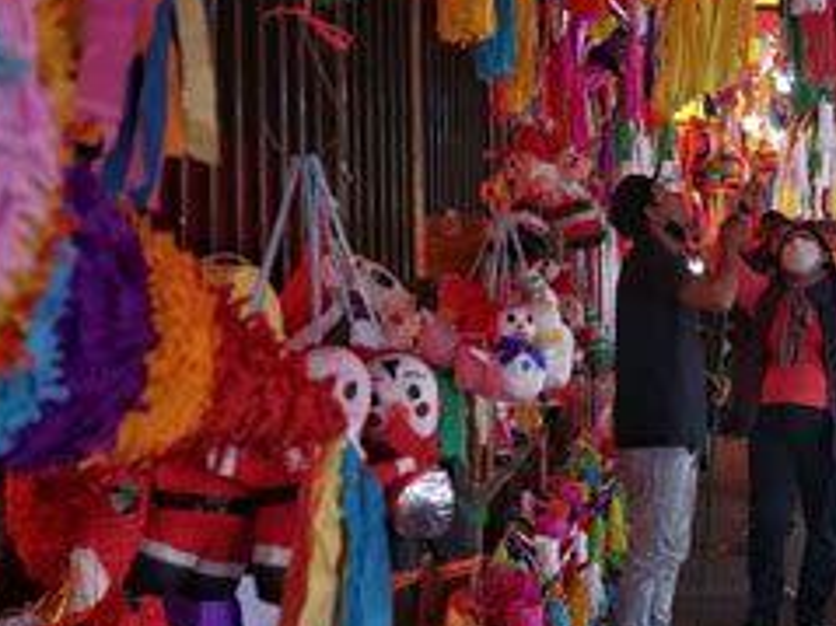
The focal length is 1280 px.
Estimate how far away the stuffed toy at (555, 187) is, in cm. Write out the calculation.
Edge pixels: (506, 153), (606, 225)
Physical size: about 28.8 cm
Size in pixels = sqrt((606 - 506)^2 + (225 - 153)^2) = 123 px
Distance from the camera = focal length * physical size / size in pixels = 1280 * 28.8 / 123 = 299.7 cm
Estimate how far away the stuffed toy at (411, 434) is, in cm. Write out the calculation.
Edge pixels: (391, 350), (423, 541)
Physical size: about 22.1 cm
Size in pixels = sqrt((423 - 391)^2 + (541 - 350)^2) = 194 px
Distance from the camera = focal length * physical size / size in pixels = 1280 * 22.1 / 194 = 145.8 cm
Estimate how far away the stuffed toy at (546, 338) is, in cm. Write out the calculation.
Edge pixels: (534, 270), (563, 387)
Physical size: about 20.5 cm
Size in pixels = sqrt((563 - 534)^2 + (387 - 270)^2) = 121 px
Distance from the camera = focal length * physical size / size in pixels = 1280 * 20.5 / 121 = 216.9 cm
